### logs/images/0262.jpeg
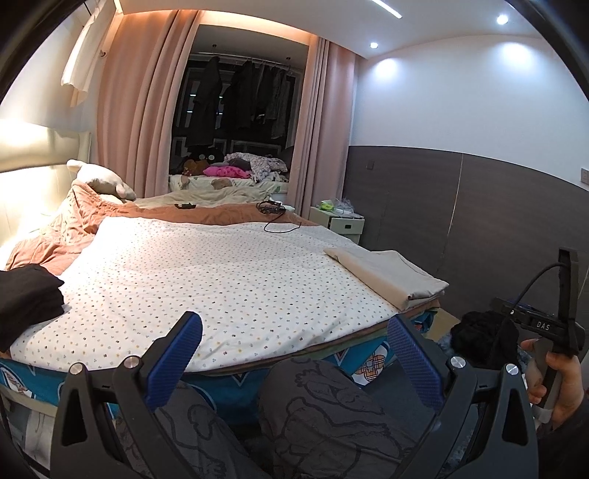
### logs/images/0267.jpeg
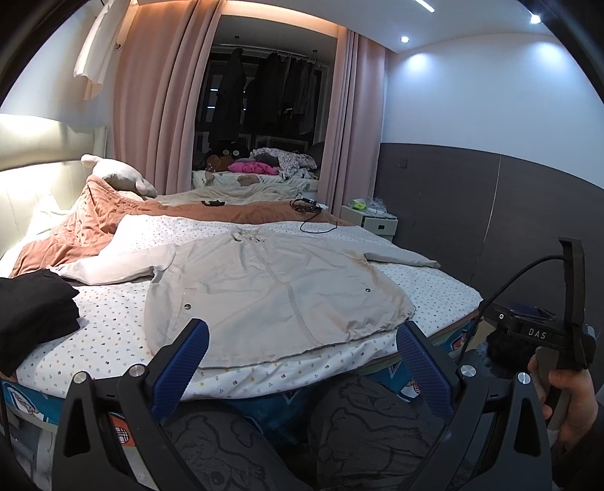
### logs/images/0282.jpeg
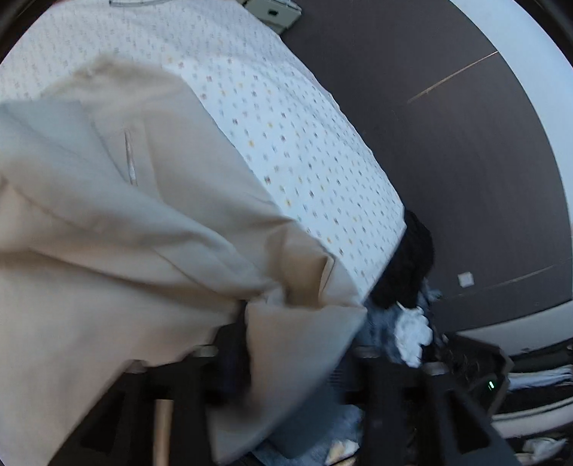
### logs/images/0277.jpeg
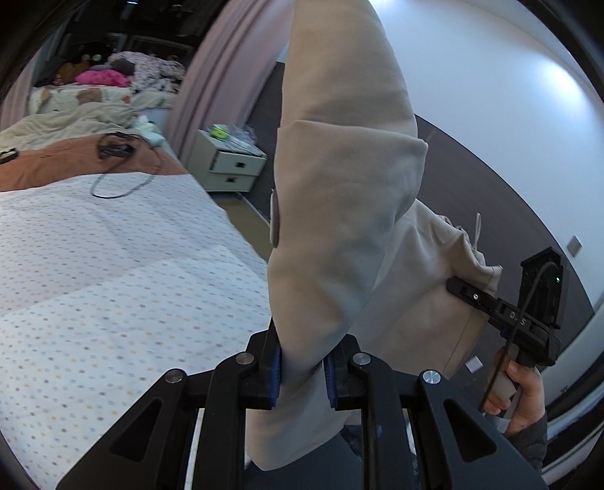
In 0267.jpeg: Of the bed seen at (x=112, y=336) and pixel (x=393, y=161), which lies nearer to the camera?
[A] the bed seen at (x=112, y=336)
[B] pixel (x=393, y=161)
A
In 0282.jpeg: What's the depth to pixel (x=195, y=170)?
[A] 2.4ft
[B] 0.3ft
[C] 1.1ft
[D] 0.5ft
D
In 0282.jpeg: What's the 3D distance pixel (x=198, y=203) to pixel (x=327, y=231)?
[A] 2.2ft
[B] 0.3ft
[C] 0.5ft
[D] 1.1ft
C
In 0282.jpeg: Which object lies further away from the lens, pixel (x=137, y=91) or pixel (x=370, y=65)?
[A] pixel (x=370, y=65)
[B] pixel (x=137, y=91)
A
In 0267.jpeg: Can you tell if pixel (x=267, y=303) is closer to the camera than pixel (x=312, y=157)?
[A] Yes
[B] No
A
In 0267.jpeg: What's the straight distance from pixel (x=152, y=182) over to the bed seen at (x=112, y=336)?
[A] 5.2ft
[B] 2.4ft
A
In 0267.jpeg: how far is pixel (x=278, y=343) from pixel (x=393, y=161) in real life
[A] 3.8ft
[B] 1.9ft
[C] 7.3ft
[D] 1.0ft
C
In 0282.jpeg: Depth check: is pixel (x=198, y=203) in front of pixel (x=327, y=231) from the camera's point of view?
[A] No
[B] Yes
B
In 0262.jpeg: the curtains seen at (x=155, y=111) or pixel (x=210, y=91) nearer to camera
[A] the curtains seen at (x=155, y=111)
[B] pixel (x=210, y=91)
A
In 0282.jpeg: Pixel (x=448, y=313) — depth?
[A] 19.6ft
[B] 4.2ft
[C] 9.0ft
B
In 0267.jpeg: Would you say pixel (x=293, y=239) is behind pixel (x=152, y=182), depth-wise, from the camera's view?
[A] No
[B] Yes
A
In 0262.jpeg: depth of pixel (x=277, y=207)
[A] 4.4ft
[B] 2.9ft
A
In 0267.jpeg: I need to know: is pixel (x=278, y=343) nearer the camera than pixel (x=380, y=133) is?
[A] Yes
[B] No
A
